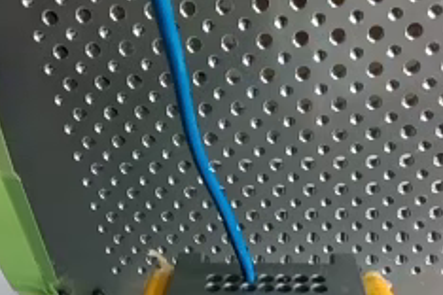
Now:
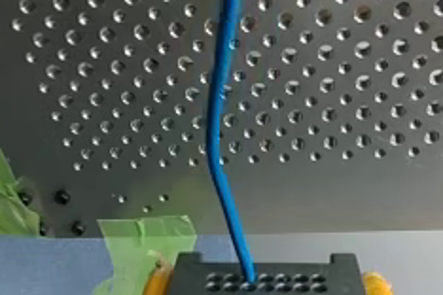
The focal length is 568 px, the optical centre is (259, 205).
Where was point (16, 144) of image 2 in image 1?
[61, 250]
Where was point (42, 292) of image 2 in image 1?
out of view
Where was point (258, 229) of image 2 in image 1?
out of view
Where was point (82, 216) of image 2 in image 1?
out of view
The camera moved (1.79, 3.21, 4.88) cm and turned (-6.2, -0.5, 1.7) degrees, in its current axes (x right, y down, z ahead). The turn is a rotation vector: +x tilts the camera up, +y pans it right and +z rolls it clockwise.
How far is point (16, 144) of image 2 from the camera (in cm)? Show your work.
Match in image 1: (61, 250)
Lens distortion: small
Corrected for the turn = (61, 250) rotated by (6.2, 0.5, -1.7) degrees = (68, 194)
Shift in x = 68 - 16 = 52 px
Pixels from centre = 68 - 259 = -191 px
Depth = (focal length * move right - pixels from centre * move ahead) / shift = (568 * 1.79 - (-191) * 4.88) / 52 = (1016.72 - (-932.08)) / 52 = 1948.8 / 52 = 37.5 cm
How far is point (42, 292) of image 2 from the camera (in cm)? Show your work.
Match in image 1: out of view, so can't triangulate
Depth by eye: about 57.4 cm
